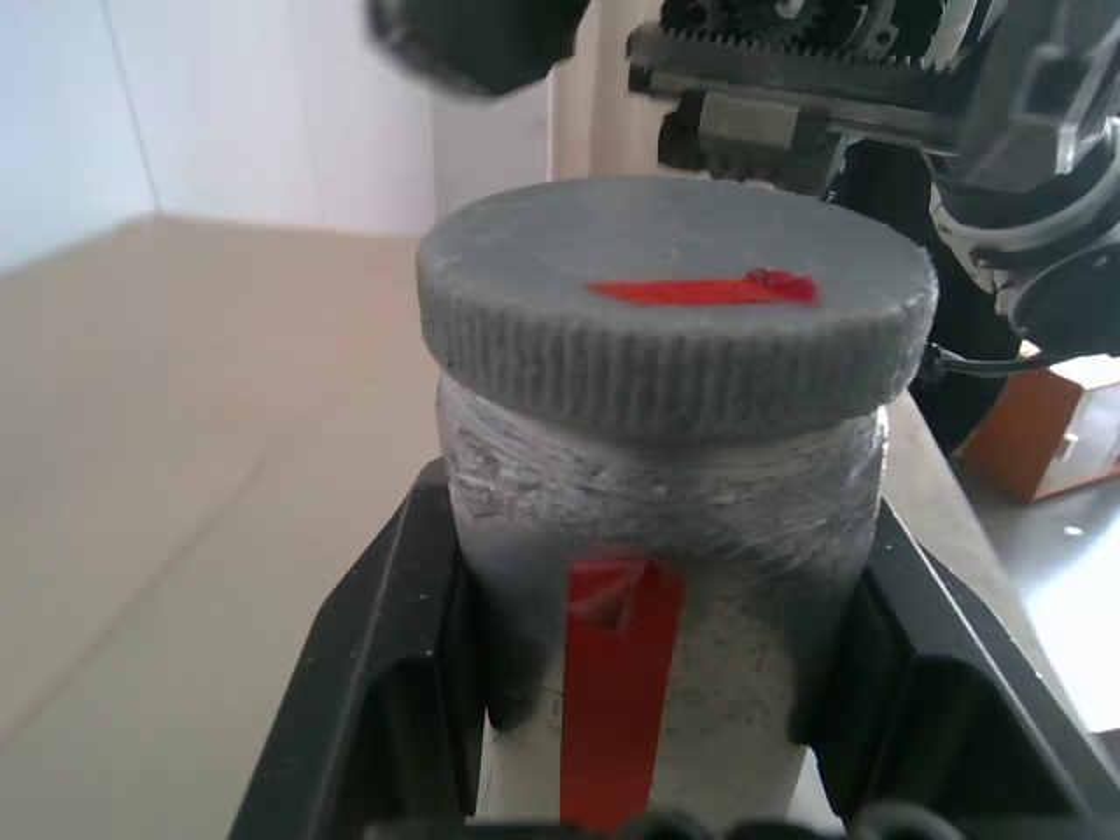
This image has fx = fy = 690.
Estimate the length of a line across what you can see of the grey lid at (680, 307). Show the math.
Actual span ≈ 4.3 cm
Edges: (420, 303), (932, 311)
Span in pixels = √((932 - 420)² + (311 - 303)²) = 512 px
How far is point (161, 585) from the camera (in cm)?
30.6
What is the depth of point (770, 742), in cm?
6.9
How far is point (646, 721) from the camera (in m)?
0.064
